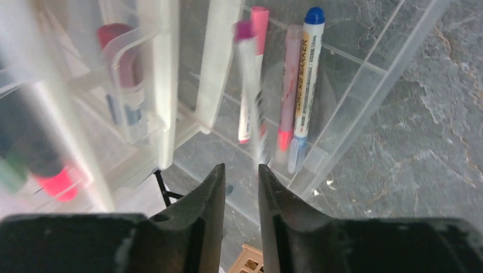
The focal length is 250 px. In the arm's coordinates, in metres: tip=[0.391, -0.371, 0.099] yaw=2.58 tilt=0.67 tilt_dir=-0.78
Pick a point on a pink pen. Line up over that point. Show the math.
Pink pen: at (295, 29)
Where the gripper would land: (295, 114)
Error right in the image ≈ -0.016 m
Error up in the image ≈ 0.056 m
Image right, in the arm's axes = (cos(yaw), sin(yaw)) = (cos(2.58), sin(2.58)) = (-0.846, 0.533)
Image up, in the arm's axes = (-sin(yaw), cos(yaw)) = (-0.533, -0.846)
Move = error right · image right + error up · image up = -0.016 · (-0.846, 0.533) + 0.056 · (-0.533, -0.846) = (-0.016, -0.056) m
New position = tip + move = (0.391, -0.371) + (-0.016, -0.056) = (0.375, -0.427) m
Distance to move = √((-0.016)² + (-0.056)²) = 0.058 m
Lined up before moving (within 0.02 m)? 0.058 ≥ 0.02, so no
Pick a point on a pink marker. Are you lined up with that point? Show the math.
Pink marker: at (257, 17)
Where the gripper would land: (295, 114)
Error right in the image ≈ -0.038 m
Error up in the image ≈ 0.064 m
Image right, in the arm's axes = (cos(yaw), sin(yaw)) = (cos(2.58), sin(2.58)) = (-0.846, 0.533)
Image up, in the arm's axes = (-sin(yaw), cos(yaw)) = (-0.533, -0.846)
Move = error right · image right + error up · image up = -0.038 · (-0.846, 0.533) + 0.064 · (-0.533, -0.846) = (-0.002, -0.074) m
New position = tip + move = (0.391, -0.371) + (-0.002, -0.074) = (0.389, -0.445) m
Distance to move = √((-0.002)² + (-0.074)²) = 0.074 m
Lined up (within 0.02 m)? 0.074 ≥ 0.02, so no
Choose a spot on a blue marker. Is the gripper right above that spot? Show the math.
Blue marker: at (314, 22)
Where the gripper would land: (295, 114)
Error right in the image ≈ 0.002 m
Error up in the image ≈ 0.068 m
Image right, in the arm's axes = (cos(yaw), sin(yaw)) = (cos(2.58), sin(2.58)) = (-0.846, 0.533)
Image up, in the arm's axes = (-sin(yaw), cos(yaw)) = (-0.533, -0.846)
Move = error right · image right + error up · image up = 0.002 · (-0.846, 0.533) + 0.068 · (-0.533, -0.846) = (-0.038, -0.056) m
New position = tip + move = (0.391, -0.371) + (-0.038, -0.056) = (0.353, -0.427) m
Distance to move = √((-0.038)² + (-0.056)²) = 0.068 m
Lined up (within 0.02 m)? 0.068 ≥ 0.02, so no
